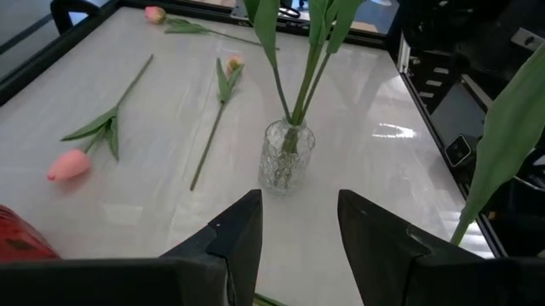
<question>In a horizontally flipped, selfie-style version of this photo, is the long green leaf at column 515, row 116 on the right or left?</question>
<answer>left</answer>
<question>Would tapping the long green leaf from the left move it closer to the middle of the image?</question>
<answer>no</answer>
